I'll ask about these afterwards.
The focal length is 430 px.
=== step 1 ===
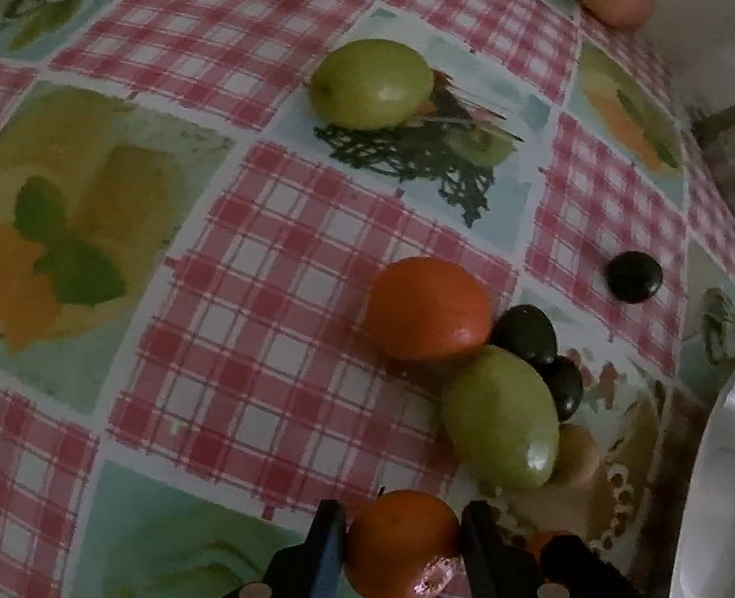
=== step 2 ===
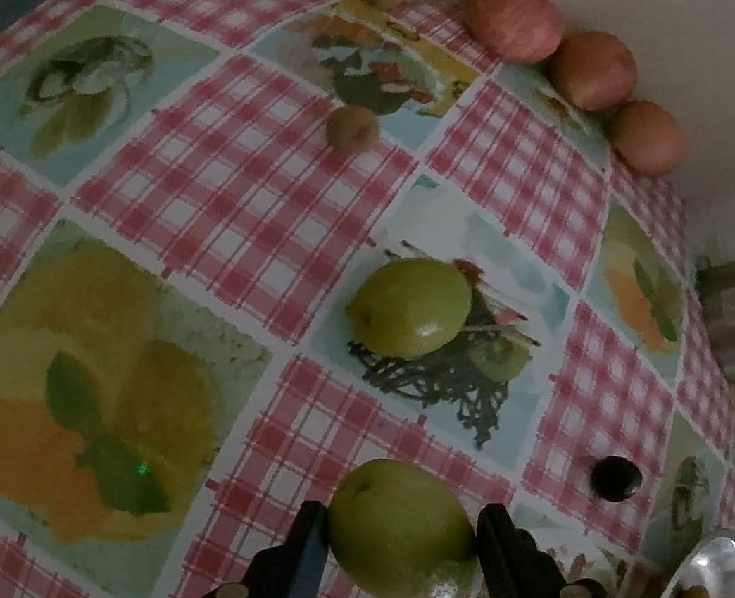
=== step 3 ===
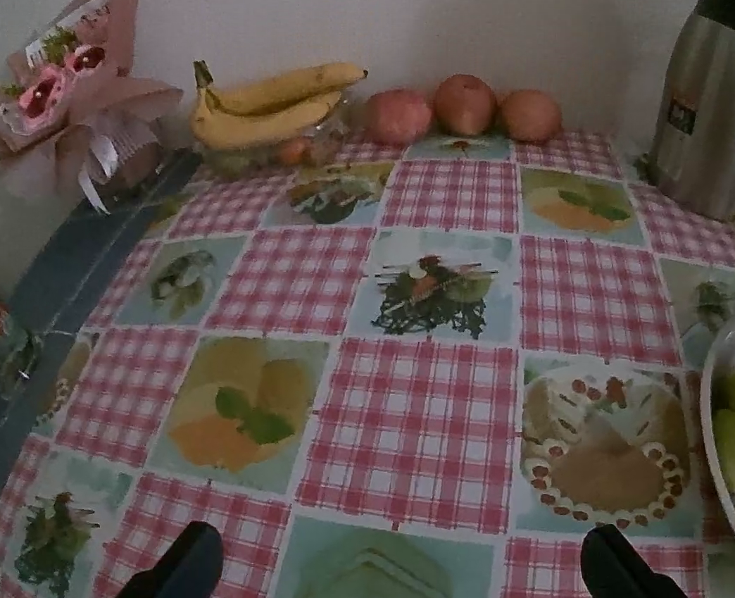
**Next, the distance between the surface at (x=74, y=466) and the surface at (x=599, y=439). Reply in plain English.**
About 38.3 cm.

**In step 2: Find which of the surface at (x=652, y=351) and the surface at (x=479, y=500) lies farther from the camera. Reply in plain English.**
I'd go with the surface at (x=652, y=351).

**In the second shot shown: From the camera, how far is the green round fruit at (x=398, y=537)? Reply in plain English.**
Looks like 9.3 cm.

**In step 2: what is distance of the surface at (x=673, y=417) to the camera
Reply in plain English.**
Somewhere near 25.2 cm.

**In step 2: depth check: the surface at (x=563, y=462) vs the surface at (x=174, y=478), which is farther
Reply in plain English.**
It would be the surface at (x=563, y=462).

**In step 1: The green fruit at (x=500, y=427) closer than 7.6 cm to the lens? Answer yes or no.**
No

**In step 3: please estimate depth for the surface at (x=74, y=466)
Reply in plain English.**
I'd estimate 27.0 cm.

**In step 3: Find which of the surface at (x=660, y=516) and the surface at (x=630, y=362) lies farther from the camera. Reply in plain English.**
Probably the surface at (x=630, y=362).

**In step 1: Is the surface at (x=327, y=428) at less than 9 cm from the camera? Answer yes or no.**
No

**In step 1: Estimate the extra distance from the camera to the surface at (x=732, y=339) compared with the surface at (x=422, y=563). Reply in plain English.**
Looks like 14.0 cm.

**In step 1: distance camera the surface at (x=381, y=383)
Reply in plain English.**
Approximately 15.0 cm.

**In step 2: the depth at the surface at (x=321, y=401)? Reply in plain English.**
About 16.7 cm.

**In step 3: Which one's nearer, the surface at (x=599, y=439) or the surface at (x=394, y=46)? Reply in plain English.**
It's the surface at (x=599, y=439).

